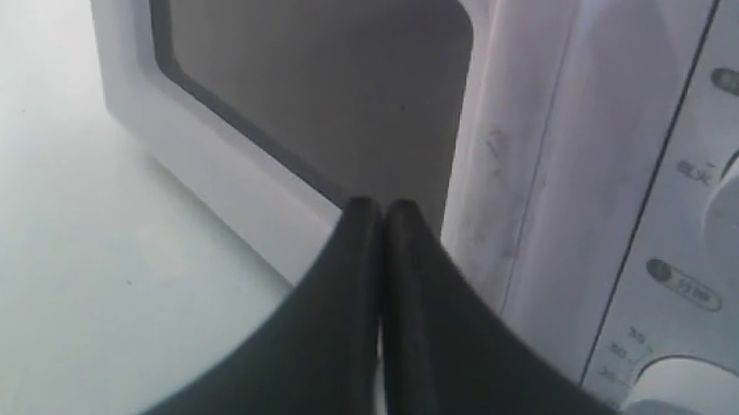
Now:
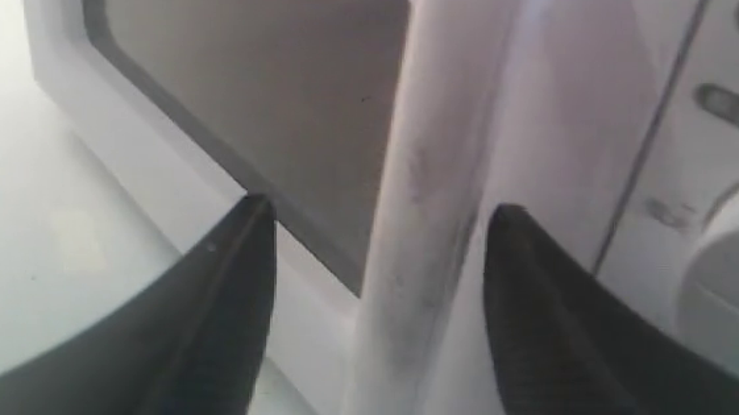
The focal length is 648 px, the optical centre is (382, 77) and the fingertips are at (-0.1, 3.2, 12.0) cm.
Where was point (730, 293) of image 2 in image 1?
out of view
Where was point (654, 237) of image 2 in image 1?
[684, 189]
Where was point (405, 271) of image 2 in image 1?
[488, 230]
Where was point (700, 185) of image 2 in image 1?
[718, 146]
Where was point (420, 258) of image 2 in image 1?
[501, 218]
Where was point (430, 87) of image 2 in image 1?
[505, 88]
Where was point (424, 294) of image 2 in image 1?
[505, 246]
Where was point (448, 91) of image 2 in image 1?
[520, 89]
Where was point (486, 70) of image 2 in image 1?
[551, 73]
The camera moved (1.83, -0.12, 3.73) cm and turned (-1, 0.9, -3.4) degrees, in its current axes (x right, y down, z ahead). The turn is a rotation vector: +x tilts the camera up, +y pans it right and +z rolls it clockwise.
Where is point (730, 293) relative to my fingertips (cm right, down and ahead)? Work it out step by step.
Match in image 1: out of view, so can't triangulate
Depth ≈ 10.3 cm
Right of the camera = (x - centre x) × depth / focal length = (730 - 382) × 10.3 / 648 = 5.5 cm
Down from the camera = (y - centre y) × depth / focal length = (293 - 77) × 10.3 / 648 = 3.4 cm
From the fingertips = (right, down, depth) - fingertips = (5.5, 3.4, 10.3) - (-0.1, 3.2, 12.0) = (5.6, 0.2, -1.7) cm
Is that point where the fingertips would close? no
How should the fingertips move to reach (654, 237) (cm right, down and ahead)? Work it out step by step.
Match in image 1: (684, 189)
Lens distortion: small
Without the rotation = (684, 189) rotated by (1, -0.9, 3.4) degrees = (664, 194)
Disparity in y = 194 - 237 = -43 px
Pixels from centre = 194 - 77 = 117 px
Depth = (focal length × move down - pixels from centre × move ahead) / disparity = (648 × (-0.12) - 117 × 3.73) / (-43) = (-77.76 - 436.41) / (-43) = -514.17 / (-43) = 12.0 cm
Right of the camera = (x - centre x) × depth / focal length = (654 - 382) × 12.0 / 648 = 5.0 cm
Down from the camera = (y - centre y) × depth / focal length = (237 - 77) × 12.0 / 648 = 3.0 cm
From the fingertips = (right, down, depth) - fingertips = (5.0, 3.0, 12.0) - (-0.1, 3.2, 12.0) = (5.1, -0.2, 0.0) cm
Is that point where the fingertips would close? no
